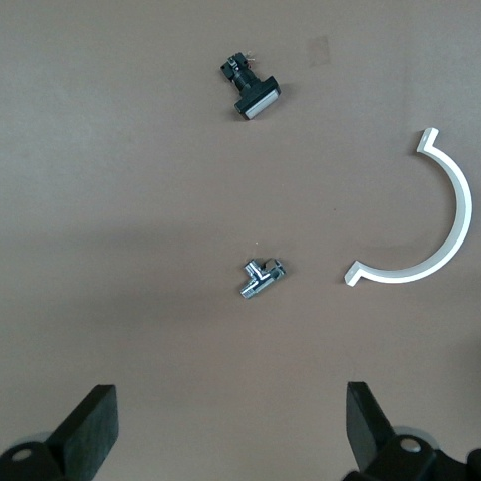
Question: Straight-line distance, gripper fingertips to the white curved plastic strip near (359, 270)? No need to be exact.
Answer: About 31 centimetres.

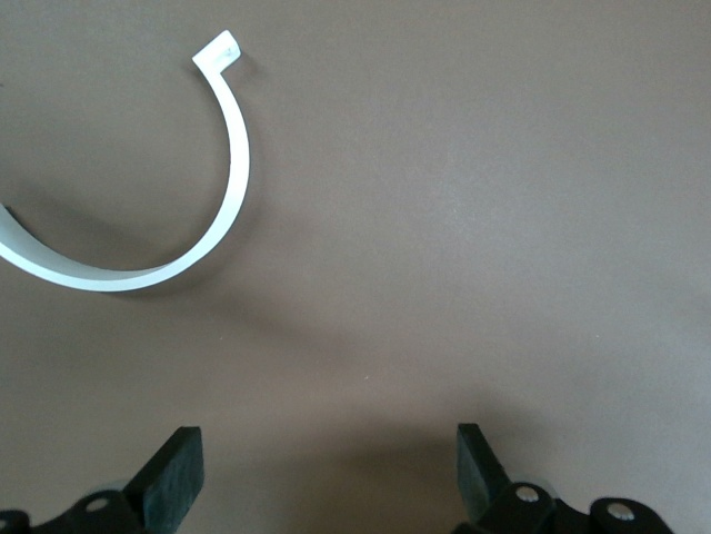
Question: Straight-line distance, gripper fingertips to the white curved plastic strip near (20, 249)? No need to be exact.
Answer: About 21 centimetres.

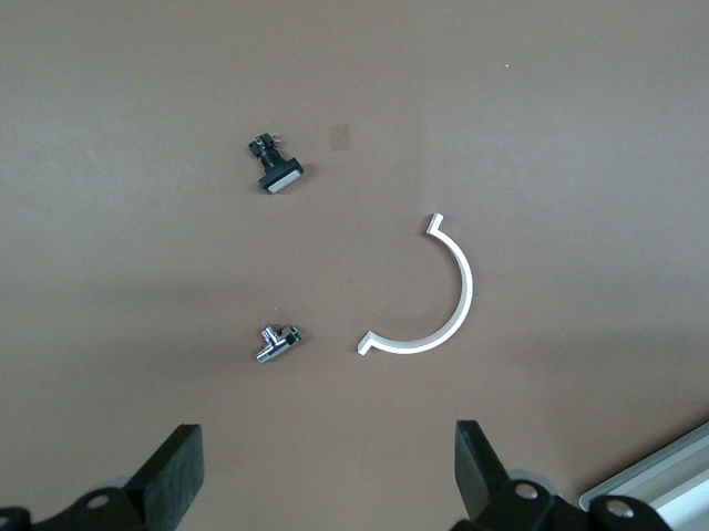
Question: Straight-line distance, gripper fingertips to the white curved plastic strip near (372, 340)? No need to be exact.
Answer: About 36 centimetres.

